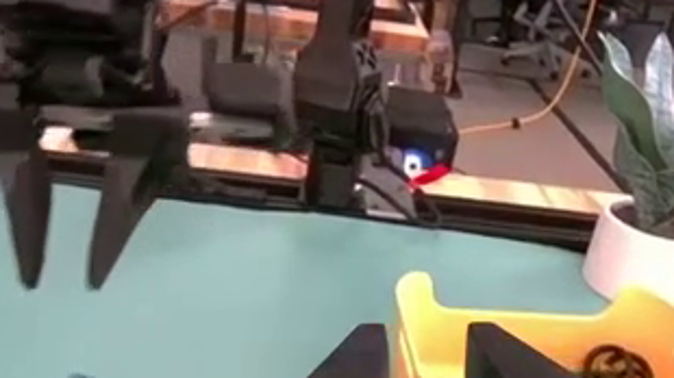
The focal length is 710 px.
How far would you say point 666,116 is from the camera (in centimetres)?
57.9

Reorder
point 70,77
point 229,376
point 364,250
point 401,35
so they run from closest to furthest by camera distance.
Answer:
point 70,77 < point 229,376 < point 364,250 < point 401,35

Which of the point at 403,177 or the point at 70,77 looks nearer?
the point at 70,77

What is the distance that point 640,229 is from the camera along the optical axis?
0.623 metres

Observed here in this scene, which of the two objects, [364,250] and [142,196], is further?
[364,250]

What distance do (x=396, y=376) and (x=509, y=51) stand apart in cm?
465.0

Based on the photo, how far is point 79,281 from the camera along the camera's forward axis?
21.85 inches

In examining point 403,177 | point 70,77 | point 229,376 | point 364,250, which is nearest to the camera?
point 70,77

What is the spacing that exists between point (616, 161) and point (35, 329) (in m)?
0.486

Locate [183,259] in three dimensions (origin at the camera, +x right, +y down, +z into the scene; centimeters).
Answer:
(-12.8, 6.0, 60.2)

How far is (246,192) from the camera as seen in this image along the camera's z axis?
2.304 feet

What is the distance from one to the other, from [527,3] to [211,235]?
4.467m

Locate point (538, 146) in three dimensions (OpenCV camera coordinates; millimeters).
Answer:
(1008, -210, 3512)

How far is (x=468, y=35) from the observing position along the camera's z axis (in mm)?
4856

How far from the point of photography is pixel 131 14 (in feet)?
0.969

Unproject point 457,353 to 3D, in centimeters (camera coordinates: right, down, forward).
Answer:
(8.6, 11.6, 49.2)

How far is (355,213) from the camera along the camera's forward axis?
70.2cm

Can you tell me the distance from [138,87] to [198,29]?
1363 mm

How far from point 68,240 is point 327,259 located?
0.721ft

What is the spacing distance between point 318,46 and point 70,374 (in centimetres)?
33.4

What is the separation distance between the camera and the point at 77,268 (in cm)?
57.0

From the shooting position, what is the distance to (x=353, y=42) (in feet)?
2.039

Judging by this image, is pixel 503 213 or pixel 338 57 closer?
pixel 338 57
